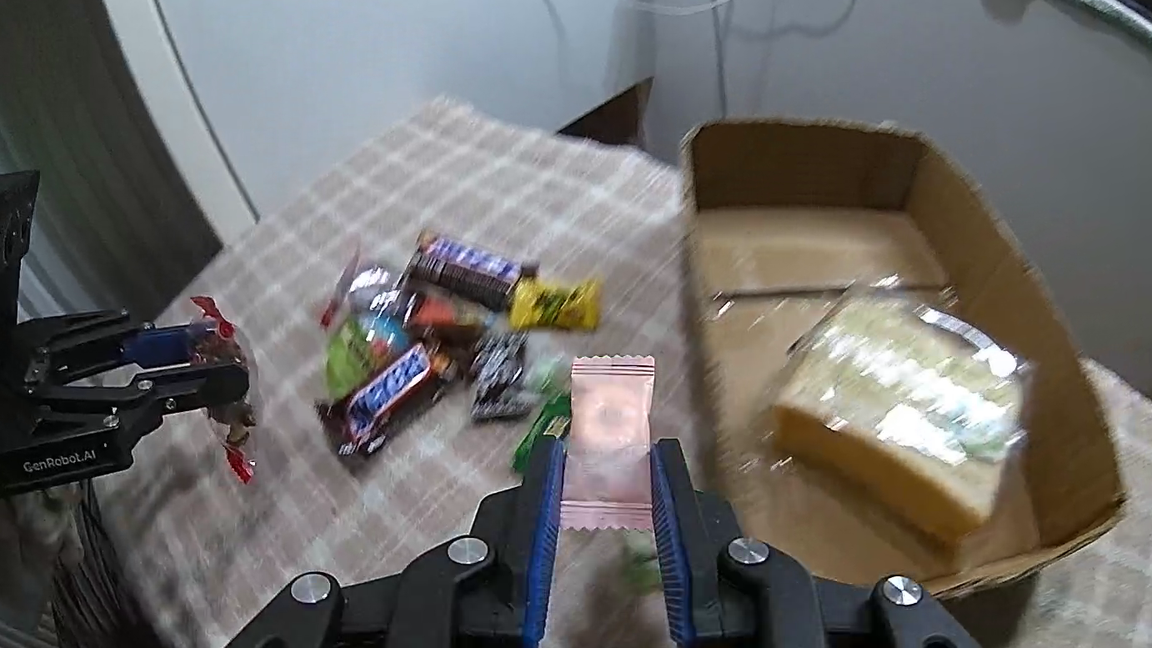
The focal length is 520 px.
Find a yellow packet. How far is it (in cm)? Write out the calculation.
Location: (538, 305)
Edges: (512, 303), (599, 304)
Span in the image = √((599 − 512)² + (304 − 303)²) = 87 px
Physical span ≈ 4.8 cm
Distance = focal length × physical span ÷ span in the image = 520 × 4.8 ÷ 87 = 28.7 cm
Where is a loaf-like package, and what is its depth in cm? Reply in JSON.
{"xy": [895, 395], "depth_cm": 18.0}
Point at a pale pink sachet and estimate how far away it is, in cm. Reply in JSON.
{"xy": [608, 482], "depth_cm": 12.0}
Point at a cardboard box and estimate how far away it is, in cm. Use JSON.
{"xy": [793, 208], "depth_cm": 31.5}
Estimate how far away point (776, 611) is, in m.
0.063
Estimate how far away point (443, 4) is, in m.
0.439
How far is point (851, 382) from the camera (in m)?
0.188
